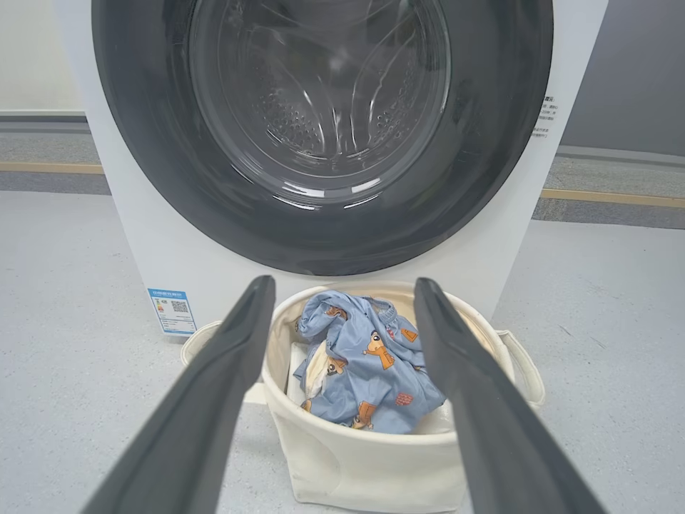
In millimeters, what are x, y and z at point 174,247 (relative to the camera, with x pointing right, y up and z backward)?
(-268, 15, -571)

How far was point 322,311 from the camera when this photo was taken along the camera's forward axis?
51.8 cm

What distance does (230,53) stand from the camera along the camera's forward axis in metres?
0.424

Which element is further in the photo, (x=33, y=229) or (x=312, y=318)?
(x=33, y=229)

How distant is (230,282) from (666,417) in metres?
0.825

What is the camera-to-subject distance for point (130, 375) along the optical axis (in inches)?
26.39

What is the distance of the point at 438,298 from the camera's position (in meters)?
0.086

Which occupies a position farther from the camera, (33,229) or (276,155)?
(33,229)

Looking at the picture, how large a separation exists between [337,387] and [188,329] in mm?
373

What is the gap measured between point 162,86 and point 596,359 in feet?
2.972

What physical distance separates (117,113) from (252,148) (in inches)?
6.26

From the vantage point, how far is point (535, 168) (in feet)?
1.449

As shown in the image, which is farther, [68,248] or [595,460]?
[68,248]

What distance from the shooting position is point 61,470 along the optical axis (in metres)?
0.528

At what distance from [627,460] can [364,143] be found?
0.656 meters

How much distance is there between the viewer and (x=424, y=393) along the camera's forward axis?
17.36 inches

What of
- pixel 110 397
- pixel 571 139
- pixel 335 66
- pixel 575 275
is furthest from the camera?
pixel 571 139

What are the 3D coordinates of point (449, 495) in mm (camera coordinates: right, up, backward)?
(132, -294, -430)

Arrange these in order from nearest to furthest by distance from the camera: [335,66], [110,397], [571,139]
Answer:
1. [335,66]
2. [110,397]
3. [571,139]

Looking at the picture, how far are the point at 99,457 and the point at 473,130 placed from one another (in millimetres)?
708

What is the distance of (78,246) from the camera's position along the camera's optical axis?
40.62 inches

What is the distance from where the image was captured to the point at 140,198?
1.706 feet

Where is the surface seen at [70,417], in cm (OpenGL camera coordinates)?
(-46.1, -27.3, -60.0)
